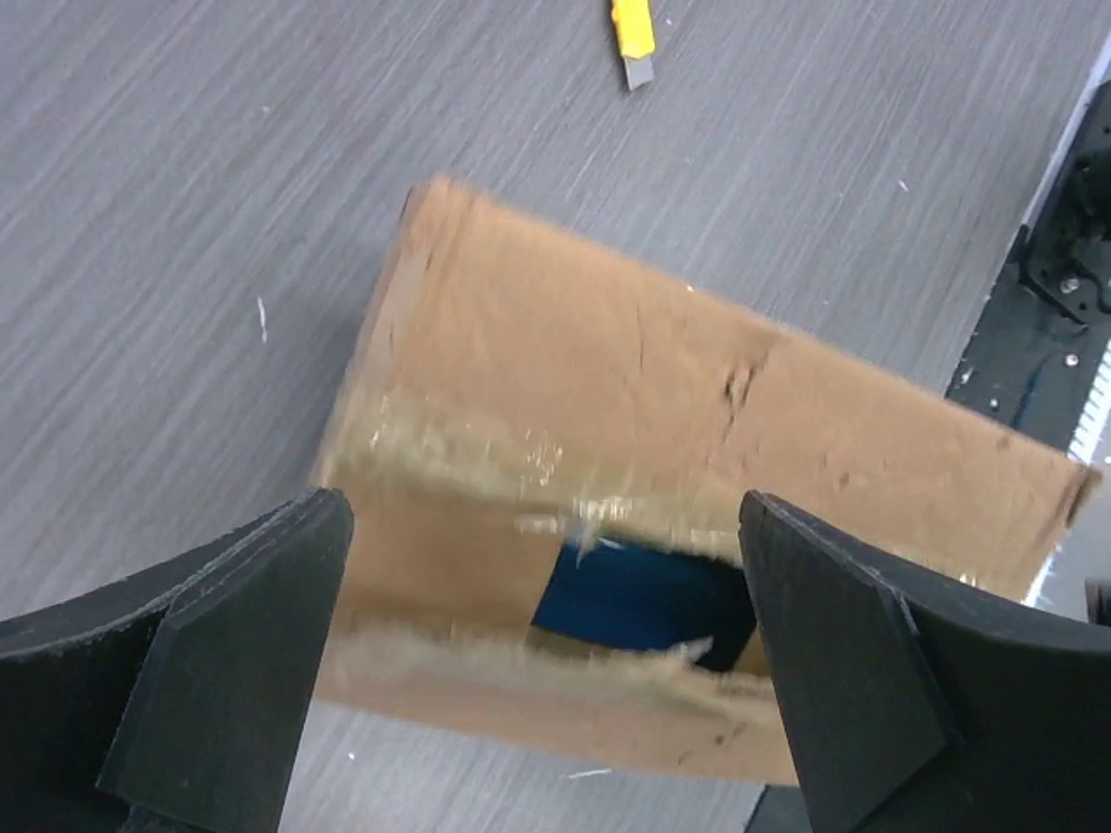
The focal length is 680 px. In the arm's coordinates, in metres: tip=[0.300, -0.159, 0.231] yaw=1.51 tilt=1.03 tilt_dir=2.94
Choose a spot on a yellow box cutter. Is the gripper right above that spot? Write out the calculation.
Yellow box cutter: pixel (637, 42)
Where the gripper would land: (446, 511)
Error right in the image ≈ 0.106 m
Error up in the image ≈ 0.280 m
Image right, in the arm's axes = (cos(yaw), sin(yaw)) = (cos(1.51), sin(1.51)) = (0.061, 0.998)
Image up, in the arm's axes = (-sin(yaw), cos(yaw)) = (-0.998, 0.061)
Move = error right * image right + error up * image up = 0.106 * (0.061, 0.998) + 0.280 * (-0.998, 0.061) = (-0.273, 0.123) m
New position = tip + move = (0.300, -0.159) + (-0.273, 0.123) = (0.027, -0.036) m
Distance to move = sqrt((-0.273)^2 + 0.123^2) = 0.299 m
Lined up (within 0.02 m)? 0.299 >= 0.02, so no
